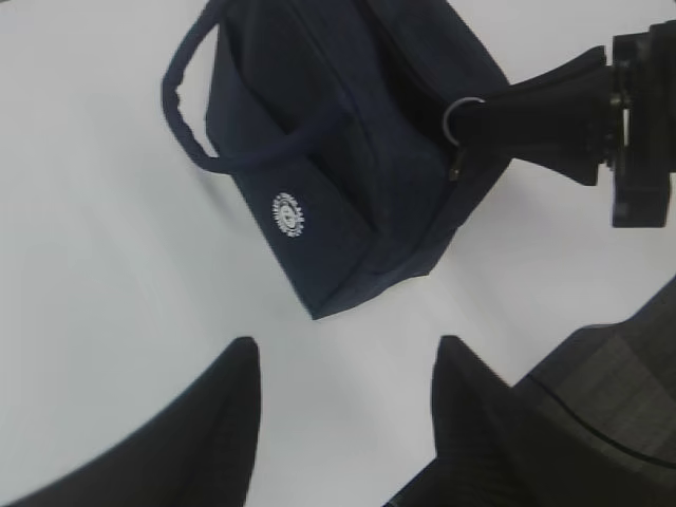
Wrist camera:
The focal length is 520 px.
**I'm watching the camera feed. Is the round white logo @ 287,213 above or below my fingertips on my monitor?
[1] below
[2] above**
[2] above

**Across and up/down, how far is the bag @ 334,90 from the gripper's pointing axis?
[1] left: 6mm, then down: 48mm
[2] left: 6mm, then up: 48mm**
[2] left: 6mm, then up: 48mm

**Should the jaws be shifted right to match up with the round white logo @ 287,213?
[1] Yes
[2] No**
[2] No

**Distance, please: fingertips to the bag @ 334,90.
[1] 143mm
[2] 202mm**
[2] 202mm

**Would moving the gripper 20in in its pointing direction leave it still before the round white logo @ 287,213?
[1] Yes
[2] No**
[2] No

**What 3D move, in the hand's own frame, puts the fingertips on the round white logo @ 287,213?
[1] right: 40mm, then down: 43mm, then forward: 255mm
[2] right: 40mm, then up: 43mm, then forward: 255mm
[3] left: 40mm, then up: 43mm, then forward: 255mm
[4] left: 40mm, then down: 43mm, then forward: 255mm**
[4] left: 40mm, then down: 43mm, then forward: 255mm

